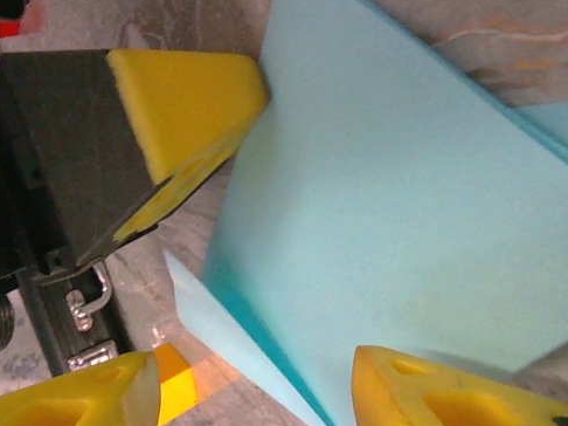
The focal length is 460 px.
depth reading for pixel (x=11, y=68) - 112mm
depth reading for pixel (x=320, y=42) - 108mm
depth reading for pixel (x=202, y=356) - 261mm
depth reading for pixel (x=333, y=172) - 120mm
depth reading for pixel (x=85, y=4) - 224mm
